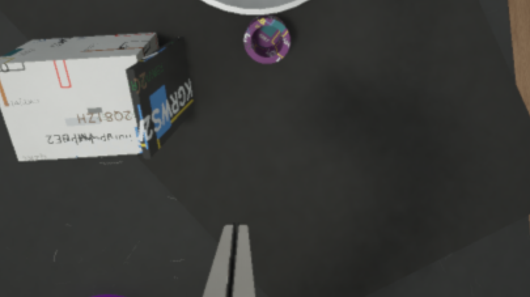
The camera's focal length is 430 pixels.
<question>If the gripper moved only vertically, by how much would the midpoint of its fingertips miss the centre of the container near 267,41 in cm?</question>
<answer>2</answer>
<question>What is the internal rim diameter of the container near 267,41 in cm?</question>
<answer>2</answer>
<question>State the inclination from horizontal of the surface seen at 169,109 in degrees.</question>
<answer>76</answer>
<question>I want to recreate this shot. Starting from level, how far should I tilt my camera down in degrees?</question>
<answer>61</answer>
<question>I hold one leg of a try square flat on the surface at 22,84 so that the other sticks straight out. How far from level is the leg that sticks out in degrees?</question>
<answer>90</answer>
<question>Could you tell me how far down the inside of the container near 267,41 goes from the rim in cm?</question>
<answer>2</answer>
